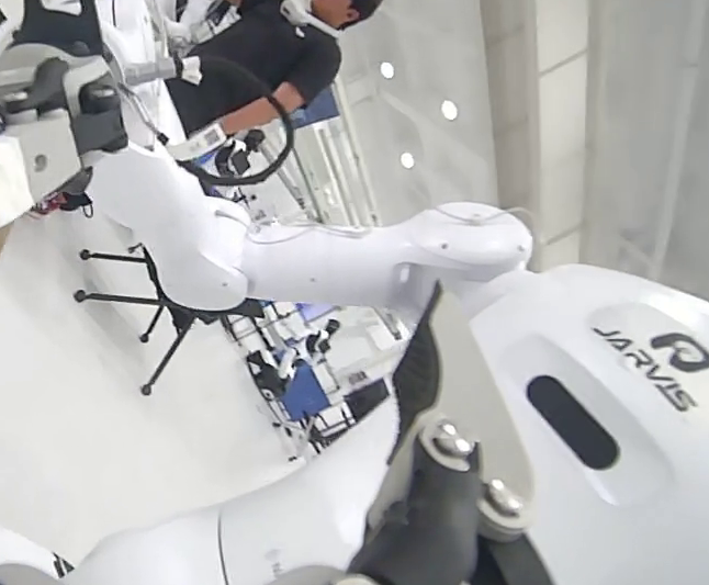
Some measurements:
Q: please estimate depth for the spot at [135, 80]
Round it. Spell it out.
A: Twenty-five centimetres.
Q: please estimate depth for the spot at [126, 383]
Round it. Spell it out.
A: Two hundred forty-nine centimetres.
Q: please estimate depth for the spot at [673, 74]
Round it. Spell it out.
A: Three hundred ninety-three centimetres.
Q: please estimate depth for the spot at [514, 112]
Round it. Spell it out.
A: Five hundred seventeen centimetres.
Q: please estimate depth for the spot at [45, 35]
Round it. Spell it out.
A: Twenty-two centimetres.
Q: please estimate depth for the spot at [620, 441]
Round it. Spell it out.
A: Thirty-seven centimetres.
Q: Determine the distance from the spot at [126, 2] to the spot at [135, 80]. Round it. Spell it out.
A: Eight centimetres.
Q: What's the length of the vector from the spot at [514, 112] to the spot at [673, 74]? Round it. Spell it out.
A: One hundred forty centimetres.
